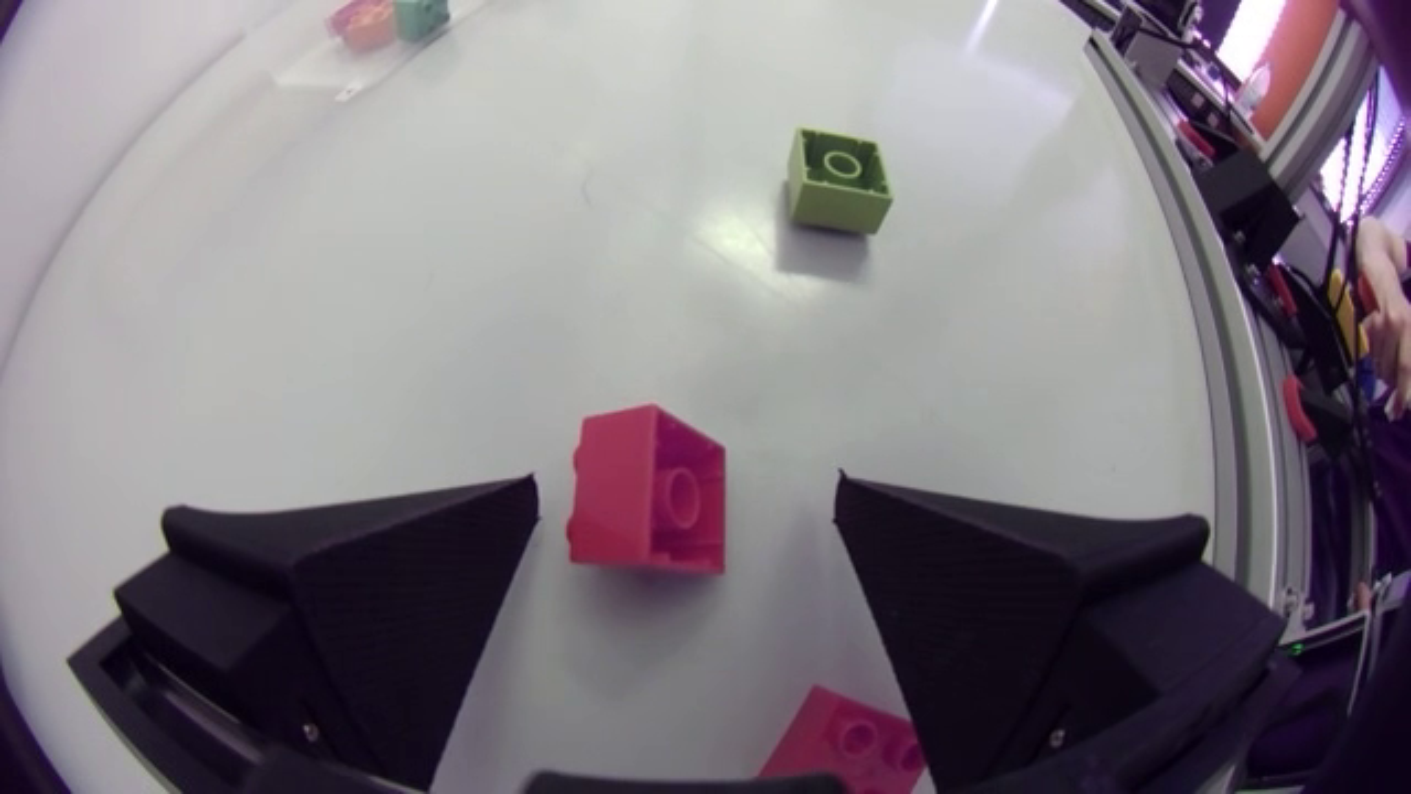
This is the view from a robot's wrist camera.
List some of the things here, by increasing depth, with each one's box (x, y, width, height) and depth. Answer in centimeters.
pink toy block: [761, 686, 165, 108]; 7.8 cm
pink toy block: [567, 406, 158, 167]; 9.0 cm
green toy block: [789, 128, 104, 106]; 15.6 cm

